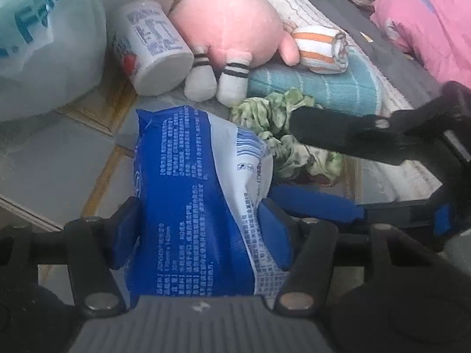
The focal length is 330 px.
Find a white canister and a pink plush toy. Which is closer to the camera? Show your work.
White canister: at (152, 47), depth ≈ 22.2 cm
Pink plush toy: at (232, 25), depth ≈ 25.3 cm
Compare the depths: 22.2 < 25.3
Closer: white canister
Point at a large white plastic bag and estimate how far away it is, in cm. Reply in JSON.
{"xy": [6, 12], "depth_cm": 15.1}
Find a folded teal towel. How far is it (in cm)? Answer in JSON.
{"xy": [321, 87], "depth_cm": 27.6}
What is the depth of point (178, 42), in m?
0.23
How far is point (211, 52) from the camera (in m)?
0.26
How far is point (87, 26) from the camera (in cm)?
18.8
